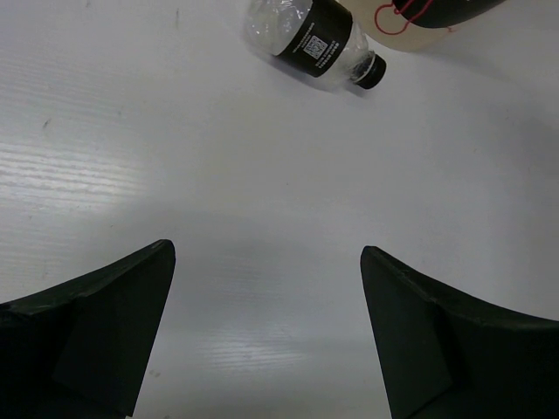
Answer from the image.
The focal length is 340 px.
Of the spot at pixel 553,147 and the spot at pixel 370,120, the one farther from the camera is the spot at pixel 553,147.
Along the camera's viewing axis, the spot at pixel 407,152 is 389 mm out.
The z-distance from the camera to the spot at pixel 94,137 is 260 mm.
